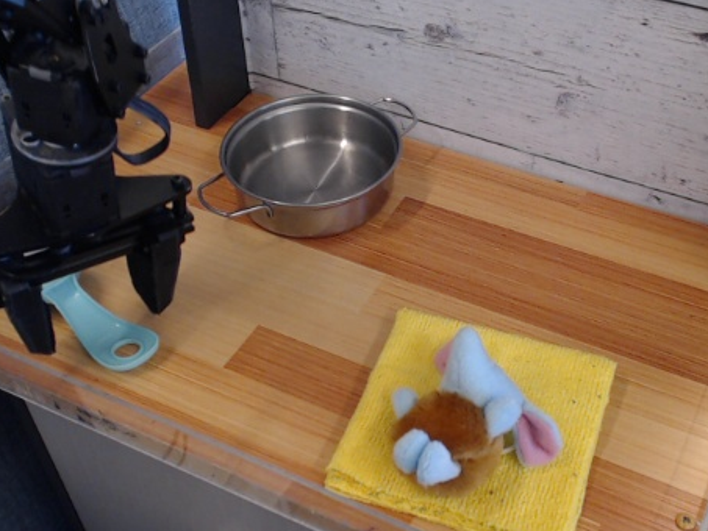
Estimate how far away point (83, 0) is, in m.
0.323
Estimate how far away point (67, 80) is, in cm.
34.7
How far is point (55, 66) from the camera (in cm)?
34.8
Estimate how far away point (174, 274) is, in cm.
44.8
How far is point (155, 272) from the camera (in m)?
0.439
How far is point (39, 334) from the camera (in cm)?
42.1
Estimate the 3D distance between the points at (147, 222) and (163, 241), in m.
0.013
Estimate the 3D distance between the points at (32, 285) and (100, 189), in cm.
5.1
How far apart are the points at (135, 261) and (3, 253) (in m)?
0.078
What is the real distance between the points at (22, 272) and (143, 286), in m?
0.072
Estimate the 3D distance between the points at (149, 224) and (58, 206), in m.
0.053
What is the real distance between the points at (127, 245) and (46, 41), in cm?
10.4
